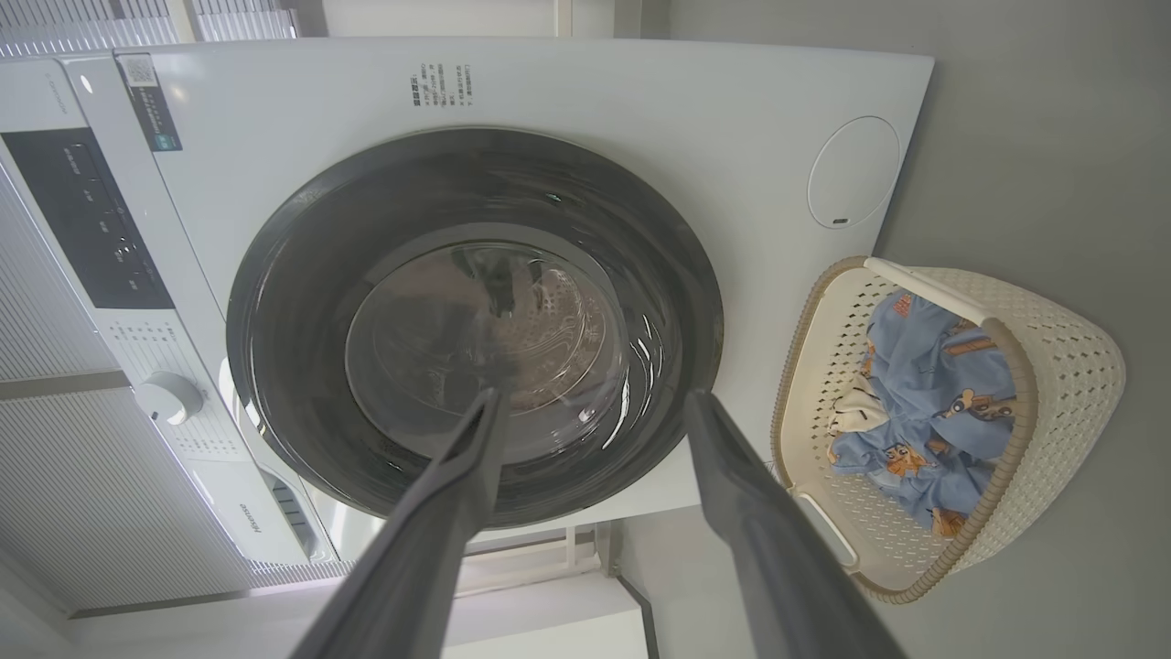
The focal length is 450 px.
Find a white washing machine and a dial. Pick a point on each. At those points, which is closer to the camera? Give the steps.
White washing machine: pixel (376, 225), depth ≈ 36.1 cm
Dial: pixel (168, 396), depth ≈ 43.6 cm
Comparison: 36.1 < 43.6
Answer: white washing machine
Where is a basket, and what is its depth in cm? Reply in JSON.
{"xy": [1063, 355], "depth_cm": 28.3}
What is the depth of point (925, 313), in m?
0.409
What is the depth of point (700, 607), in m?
1.238
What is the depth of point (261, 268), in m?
0.351
